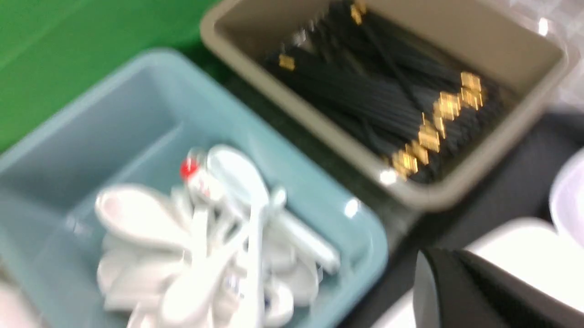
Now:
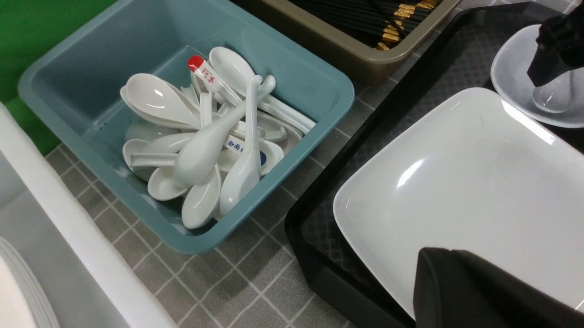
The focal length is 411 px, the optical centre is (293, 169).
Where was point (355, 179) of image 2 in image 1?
out of view
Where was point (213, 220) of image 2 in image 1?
out of view
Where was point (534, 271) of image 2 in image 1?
out of view
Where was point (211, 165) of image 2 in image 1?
[203, 313]
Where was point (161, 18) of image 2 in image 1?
[150, 99]
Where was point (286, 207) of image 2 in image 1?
out of view
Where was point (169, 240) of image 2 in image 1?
out of view
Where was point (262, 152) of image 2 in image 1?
[266, 297]
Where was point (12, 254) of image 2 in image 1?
out of view
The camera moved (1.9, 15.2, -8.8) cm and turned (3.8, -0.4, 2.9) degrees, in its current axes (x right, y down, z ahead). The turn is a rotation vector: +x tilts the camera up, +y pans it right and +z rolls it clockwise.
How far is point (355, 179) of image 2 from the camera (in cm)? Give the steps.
Same point in image 1: out of view, so can't triangulate
Estimated depth ≈ 43.0 cm
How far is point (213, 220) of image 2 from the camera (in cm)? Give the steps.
Same point in image 1: out of view, so can't triangulate
Estimated depth ≈ 41.1 cm
